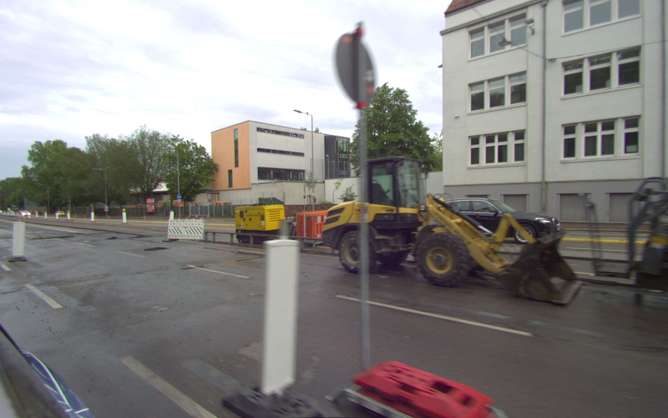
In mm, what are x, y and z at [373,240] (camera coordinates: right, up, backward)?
(1015, -706, -7803)

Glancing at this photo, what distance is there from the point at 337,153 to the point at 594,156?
4480 centimetres

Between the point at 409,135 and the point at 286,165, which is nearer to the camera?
the point at 409,135

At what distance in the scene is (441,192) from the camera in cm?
760

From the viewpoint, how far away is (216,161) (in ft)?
198

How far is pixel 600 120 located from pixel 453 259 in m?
20.4

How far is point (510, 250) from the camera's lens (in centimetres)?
639

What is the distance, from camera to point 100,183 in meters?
75.2

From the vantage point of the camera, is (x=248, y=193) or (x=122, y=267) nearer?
(x=122, y=267)

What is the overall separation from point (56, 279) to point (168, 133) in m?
70.9

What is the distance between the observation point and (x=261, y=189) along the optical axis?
2018 inches

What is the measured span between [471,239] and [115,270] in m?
8.53

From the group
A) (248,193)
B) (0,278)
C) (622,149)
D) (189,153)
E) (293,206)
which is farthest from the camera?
(189,153)

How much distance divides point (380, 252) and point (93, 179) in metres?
83.9

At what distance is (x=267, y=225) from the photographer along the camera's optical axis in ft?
45.7

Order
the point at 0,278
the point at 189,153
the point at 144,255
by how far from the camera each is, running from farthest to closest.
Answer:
the point at 189,153, the point at 144,255, the point at 0,278

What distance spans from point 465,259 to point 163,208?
65.4 m

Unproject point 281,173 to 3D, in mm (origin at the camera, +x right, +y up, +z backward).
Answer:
(-8223, 5879, -60988)

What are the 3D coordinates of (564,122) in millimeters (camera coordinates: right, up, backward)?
(14519, 5143, -21407)

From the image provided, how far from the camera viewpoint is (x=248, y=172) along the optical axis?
5325 cm

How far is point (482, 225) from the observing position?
6.93 m

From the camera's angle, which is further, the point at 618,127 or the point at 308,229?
the point at 618,127

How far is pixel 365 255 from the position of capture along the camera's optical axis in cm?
778
